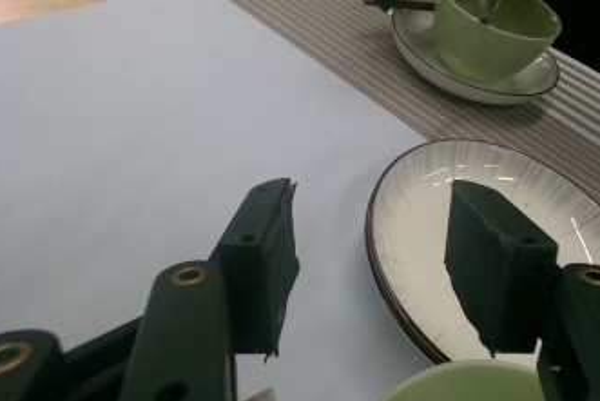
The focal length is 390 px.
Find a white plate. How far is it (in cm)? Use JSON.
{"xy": [406, 225], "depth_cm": 25.1}
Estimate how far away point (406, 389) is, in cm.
12.3
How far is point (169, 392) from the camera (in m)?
0.05
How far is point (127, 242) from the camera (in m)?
0.22
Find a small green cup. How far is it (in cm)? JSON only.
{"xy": [486, 49], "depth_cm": 34.6}
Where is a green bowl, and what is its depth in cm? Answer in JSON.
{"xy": [470, 396], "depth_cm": 13.7}
